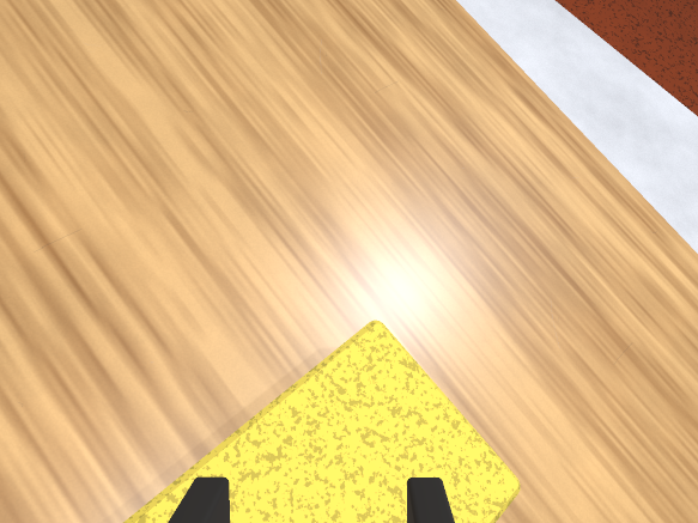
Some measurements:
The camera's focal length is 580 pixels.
Q1. What distance is the sponge located at (340,463) from the camera at, in centimeters? Round it.
A1. 17 centimetres.

Q2. Need the closer of the spot at pixel (36,98) and the spot at pixel (298,30) to the camera.
A2. The spot at pixel (36,98).

Q3. Which is the closer of the two, the spot at pixel (679,61) or the spot at pixel (441,5)?
A3. The spot at pixel (441,5).

